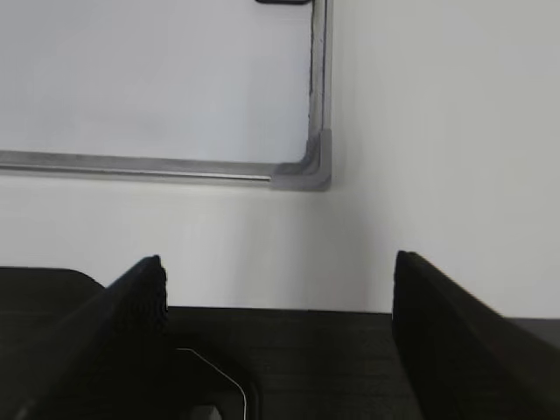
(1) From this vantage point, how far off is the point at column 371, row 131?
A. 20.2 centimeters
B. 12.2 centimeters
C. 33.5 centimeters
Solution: C. 33.5 centimeters
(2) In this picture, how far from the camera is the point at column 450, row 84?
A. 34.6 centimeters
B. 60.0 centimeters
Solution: A. 34.6 centimeters
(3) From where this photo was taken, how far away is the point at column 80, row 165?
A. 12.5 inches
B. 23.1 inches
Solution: A. 12.5 inches
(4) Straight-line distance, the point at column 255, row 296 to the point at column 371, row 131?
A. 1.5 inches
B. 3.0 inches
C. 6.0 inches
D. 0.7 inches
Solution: C. 6.0 inches
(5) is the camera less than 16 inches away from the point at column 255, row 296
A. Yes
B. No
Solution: A. Yes
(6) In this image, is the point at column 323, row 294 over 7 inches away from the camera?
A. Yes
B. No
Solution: A. Yes
